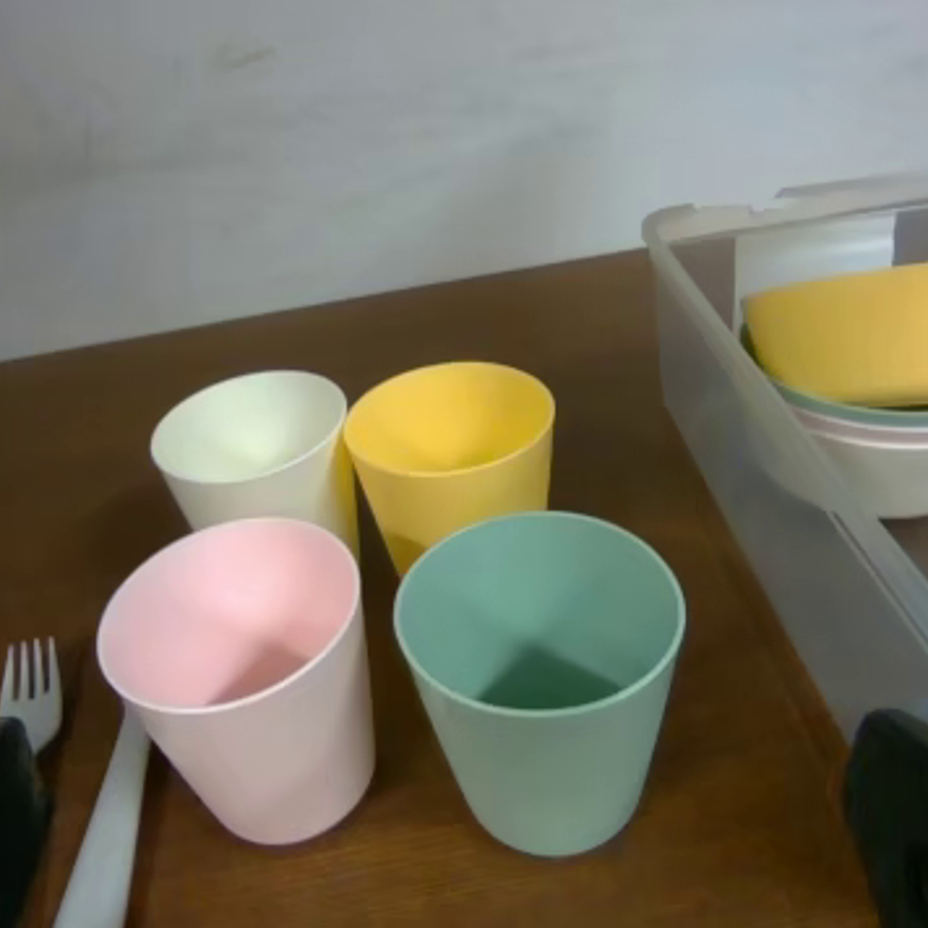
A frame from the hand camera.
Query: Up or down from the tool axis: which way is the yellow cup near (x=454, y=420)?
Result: down
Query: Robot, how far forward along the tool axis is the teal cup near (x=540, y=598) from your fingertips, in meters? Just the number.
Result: 0.151
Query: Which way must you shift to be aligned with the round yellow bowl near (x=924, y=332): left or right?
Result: right
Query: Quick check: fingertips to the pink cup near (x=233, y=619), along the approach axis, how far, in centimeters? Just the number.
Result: 16.0
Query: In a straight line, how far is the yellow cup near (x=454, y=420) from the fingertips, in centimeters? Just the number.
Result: 25.5
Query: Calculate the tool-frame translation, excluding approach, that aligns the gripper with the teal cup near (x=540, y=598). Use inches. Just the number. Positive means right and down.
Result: [1.1, 3.3]
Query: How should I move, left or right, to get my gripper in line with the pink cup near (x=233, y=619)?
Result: left
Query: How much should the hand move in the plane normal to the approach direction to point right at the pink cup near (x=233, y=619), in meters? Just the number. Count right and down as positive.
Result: [-0.073, 0.100]
